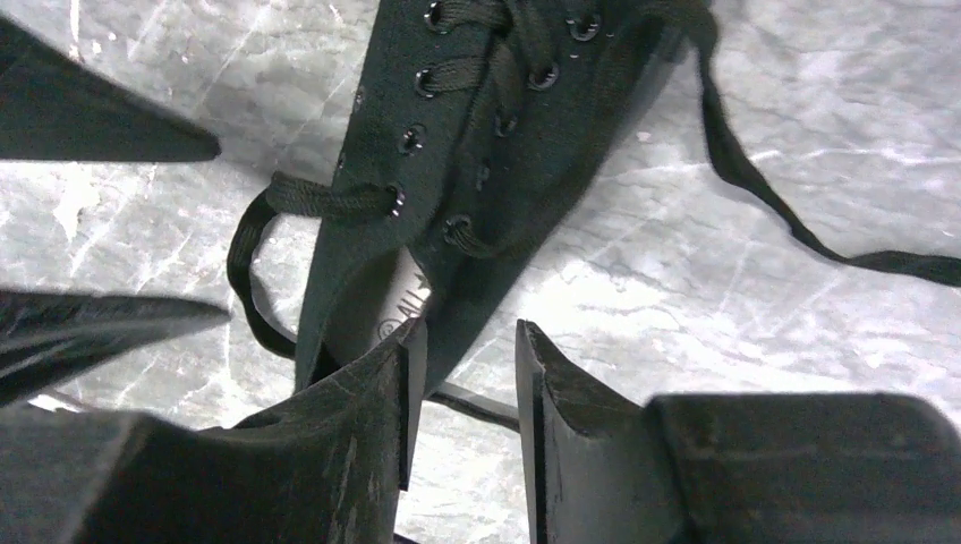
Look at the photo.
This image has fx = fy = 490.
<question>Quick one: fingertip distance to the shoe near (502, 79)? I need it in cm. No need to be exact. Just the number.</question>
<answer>7</answer>
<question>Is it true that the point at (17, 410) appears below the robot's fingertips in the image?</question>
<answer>yes</answer>
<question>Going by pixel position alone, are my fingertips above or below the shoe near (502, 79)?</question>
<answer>below</answer>
